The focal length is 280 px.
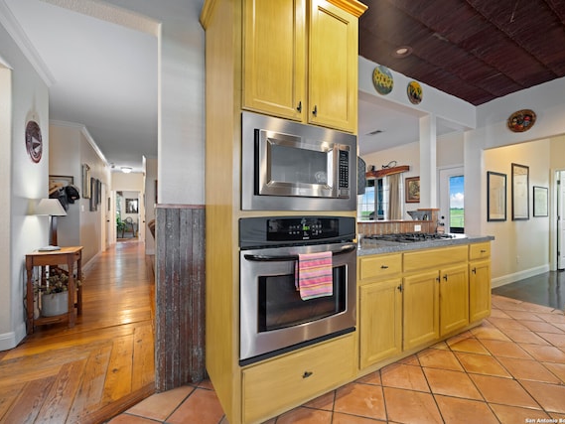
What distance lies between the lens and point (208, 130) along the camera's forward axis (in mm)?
1780

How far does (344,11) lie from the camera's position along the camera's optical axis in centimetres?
165

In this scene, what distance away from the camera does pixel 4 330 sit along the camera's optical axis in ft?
7.63

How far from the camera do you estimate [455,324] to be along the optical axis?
7.50 feet

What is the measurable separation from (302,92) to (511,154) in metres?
4.42

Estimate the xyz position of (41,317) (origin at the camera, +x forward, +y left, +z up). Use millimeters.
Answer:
(2737, 2304, -1009)

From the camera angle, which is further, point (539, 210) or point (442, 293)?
point (539, 210)

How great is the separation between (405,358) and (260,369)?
4.28 feet

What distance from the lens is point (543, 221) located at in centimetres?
479

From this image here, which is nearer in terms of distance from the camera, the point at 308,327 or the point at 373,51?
the point at 308,327

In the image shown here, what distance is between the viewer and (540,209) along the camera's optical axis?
185 inches

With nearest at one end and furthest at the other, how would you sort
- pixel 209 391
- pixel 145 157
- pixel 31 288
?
1. pixel 209 391
2. pixel 31 288
3. pixel 145 157

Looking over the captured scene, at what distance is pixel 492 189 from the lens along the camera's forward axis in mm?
3866

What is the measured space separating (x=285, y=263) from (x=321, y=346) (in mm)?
554

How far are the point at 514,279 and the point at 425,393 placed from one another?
3818 millimetres

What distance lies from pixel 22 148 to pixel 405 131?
5.15 m

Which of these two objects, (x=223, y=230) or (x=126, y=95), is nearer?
(x=223, y=230)

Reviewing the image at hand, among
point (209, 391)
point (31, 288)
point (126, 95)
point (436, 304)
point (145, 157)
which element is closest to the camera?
point (209, 391)

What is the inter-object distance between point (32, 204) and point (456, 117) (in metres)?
4.85

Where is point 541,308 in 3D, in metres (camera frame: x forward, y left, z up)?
(3.09, -3.02, -1.12)

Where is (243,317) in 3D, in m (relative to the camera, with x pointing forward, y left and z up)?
(1.34, 0.18, -0.51)

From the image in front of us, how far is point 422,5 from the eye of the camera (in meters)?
1.94

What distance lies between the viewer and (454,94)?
3372 mm
